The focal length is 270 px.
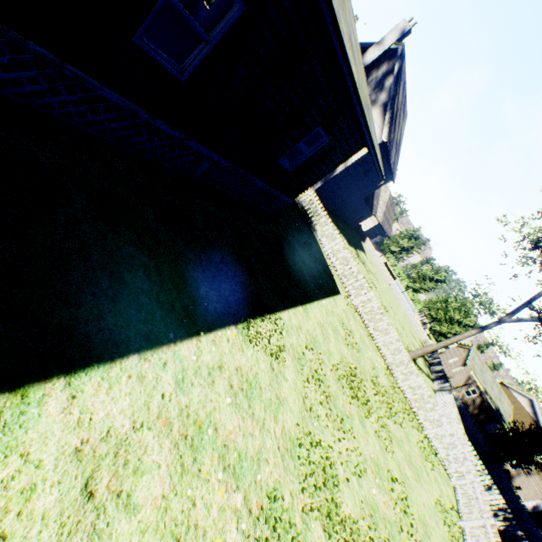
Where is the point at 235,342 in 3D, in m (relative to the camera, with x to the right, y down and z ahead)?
(-0.73, 1.50, 5.66)

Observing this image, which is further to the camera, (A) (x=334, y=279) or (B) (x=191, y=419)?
(A) (x=334, y=279)

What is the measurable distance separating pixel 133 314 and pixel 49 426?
64.7 inches

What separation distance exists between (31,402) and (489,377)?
57.6 meters

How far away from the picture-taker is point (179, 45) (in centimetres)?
998

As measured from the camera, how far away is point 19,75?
13.1 ft

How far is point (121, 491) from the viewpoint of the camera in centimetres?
291

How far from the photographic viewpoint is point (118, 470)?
2.99 metres

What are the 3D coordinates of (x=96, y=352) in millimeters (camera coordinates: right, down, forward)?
(-2194, 1025, 3400)

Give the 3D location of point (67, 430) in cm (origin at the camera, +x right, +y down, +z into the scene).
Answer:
(-211, 165, 280)

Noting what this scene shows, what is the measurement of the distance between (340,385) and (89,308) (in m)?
7.61

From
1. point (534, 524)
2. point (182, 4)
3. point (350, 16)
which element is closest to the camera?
point (350, 16)

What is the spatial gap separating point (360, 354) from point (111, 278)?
35.7 feet

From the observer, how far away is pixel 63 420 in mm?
2824

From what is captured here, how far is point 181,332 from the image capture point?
4.65 metres

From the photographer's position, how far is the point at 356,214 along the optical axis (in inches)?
1416

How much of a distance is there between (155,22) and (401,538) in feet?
55.5

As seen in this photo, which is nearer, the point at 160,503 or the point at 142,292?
the point at 160,503

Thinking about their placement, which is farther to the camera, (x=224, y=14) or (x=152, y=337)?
(x=224, y=14)

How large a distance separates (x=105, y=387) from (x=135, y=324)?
963mm

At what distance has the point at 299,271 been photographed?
1115 centimetres

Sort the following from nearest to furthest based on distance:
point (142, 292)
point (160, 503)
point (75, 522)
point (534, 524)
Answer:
1. point (75, 522)
2. point (160, 503)
3. point (142, 292)
4. point (534, 524)

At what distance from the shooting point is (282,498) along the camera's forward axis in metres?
4.58
